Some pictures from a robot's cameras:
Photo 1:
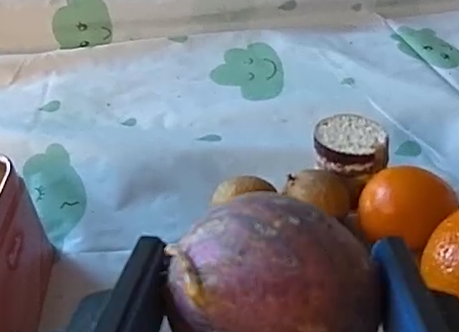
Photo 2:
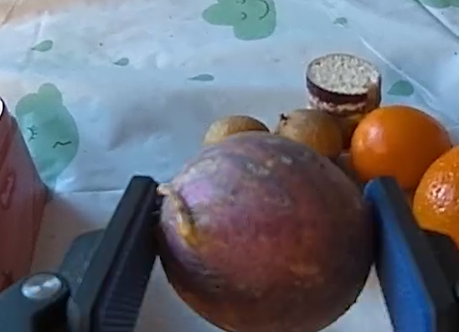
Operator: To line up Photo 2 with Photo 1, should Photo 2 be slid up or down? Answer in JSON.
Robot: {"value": "down"}
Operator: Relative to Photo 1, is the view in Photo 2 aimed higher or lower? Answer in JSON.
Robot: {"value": "lower"}
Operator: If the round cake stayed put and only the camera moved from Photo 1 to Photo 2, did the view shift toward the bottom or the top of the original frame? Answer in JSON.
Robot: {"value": "the bottom"}
